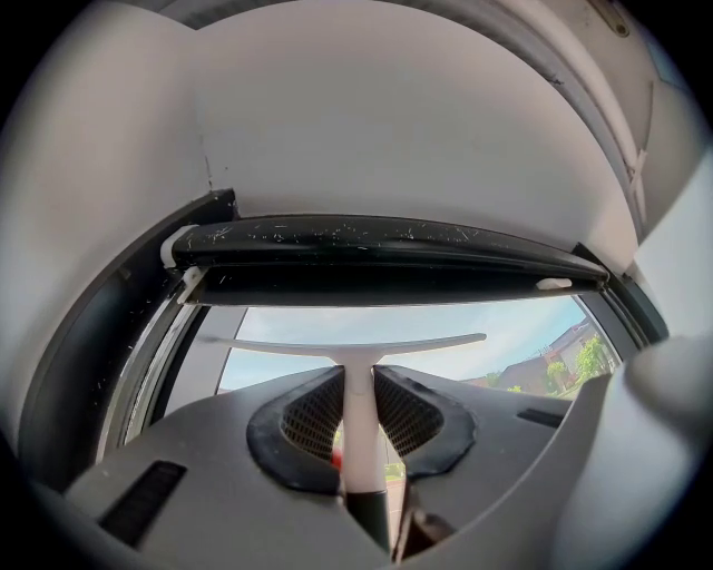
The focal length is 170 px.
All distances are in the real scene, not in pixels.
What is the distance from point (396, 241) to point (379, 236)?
13 millimetres

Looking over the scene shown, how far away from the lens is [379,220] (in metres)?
0.131

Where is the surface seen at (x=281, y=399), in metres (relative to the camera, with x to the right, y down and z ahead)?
(-0.034, 0.051, 0.063)

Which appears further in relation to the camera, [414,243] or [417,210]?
[417,210]

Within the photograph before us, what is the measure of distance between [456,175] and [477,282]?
17.3cm

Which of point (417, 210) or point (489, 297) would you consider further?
point (417, 210)

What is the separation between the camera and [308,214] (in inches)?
9.20

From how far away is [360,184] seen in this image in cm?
20.8

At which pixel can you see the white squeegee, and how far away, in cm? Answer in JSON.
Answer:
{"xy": [354, 354], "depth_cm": 11.1}

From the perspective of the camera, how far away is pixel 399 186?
0.211 metres

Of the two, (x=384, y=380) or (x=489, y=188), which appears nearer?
(x=384, y=380)

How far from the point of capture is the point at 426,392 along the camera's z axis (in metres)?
0.068

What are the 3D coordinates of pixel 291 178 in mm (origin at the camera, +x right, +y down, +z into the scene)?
(-89, -143, 195)

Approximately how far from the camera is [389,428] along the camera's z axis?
85mm

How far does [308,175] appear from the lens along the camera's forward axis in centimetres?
19.4

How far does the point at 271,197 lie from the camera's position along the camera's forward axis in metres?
0.210

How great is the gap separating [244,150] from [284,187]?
0.246ft

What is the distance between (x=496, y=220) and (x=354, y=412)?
0.357 meters
